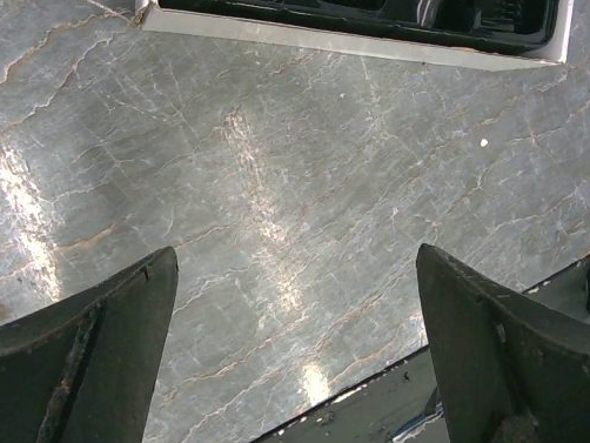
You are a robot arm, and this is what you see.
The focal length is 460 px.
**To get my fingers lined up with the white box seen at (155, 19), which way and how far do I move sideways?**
Left by 7.1cm.

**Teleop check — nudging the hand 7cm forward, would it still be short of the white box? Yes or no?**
Yes.

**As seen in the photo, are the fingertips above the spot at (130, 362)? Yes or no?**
Yes.

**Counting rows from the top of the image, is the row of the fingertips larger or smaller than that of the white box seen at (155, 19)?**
Larger.

